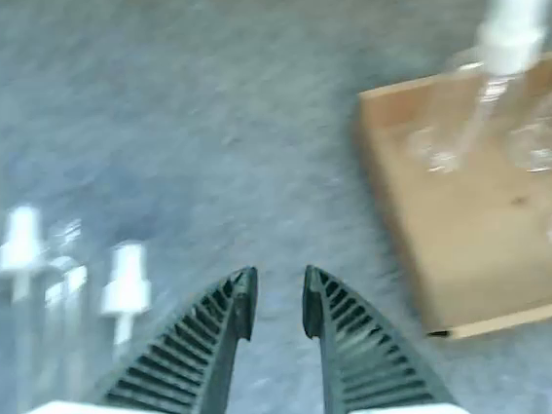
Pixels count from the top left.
[request] depth of the surface at (245, 171)
Give it in mm. Leave out the unit.
[reply] 302
[request] What depth does the camera see the surface at (1, 215) at? Give it in mm. Leave out the unit.
[reply] 296
[request] Between the surface at (359, 317) and the surface at (248, 86), which is nearer the lens?
[reply] surface at (359, 317)
[request] what depth is the surface at (393, 81) at
Give it in mm. Leave out the unit.
[reply] 324
[request] How far from the camera would you say the surface at (180, 174) is? Give it in mm. Leave out the unit.
[reply] 302
[request] Looking at this photo, what's the depth of the surface at (1, 43)? Give it in mm. Leave out the unit.
[reply] 342
